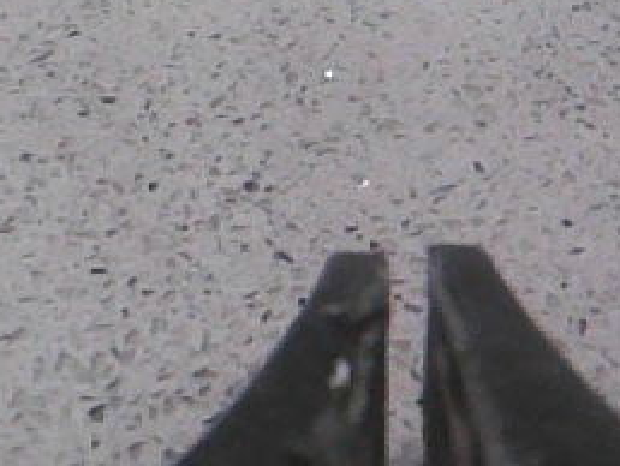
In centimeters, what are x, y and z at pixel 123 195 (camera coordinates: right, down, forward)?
(-3.0, -0.6, 19.5)

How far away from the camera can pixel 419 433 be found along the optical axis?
0.113 meters

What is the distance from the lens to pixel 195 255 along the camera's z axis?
0.608ft

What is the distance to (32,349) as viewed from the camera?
0.173 meters

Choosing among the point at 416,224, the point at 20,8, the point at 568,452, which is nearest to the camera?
the point at 568,452

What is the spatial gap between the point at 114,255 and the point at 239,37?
6.0 centimetres

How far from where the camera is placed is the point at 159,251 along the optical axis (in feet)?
0.610

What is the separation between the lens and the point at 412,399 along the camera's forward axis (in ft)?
0.391

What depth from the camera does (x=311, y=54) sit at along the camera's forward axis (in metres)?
0.223

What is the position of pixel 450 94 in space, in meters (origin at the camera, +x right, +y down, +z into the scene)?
(0.026, -0.025, 0.214)

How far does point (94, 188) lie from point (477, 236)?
0.204ft

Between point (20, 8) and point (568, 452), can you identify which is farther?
point (20, 8)

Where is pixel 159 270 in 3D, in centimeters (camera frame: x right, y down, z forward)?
(-2.2, 0.5, 18.3)

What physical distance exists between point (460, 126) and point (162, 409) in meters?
0.075

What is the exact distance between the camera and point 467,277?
10.5 cm

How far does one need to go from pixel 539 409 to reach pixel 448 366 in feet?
0.034

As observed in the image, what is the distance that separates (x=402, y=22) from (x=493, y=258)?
6.6 cm

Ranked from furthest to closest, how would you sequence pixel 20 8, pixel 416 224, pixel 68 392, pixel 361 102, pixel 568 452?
1. pixel 20 8
2. pixel 361 102
3. pixel 416 224
4. pixel 68 392
5. pixel 568 452

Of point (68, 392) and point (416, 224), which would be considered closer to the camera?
point (68, 392)

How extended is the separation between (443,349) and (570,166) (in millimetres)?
112

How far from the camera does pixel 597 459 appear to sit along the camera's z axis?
7.6 centimetres

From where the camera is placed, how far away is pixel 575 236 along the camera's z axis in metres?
0.187
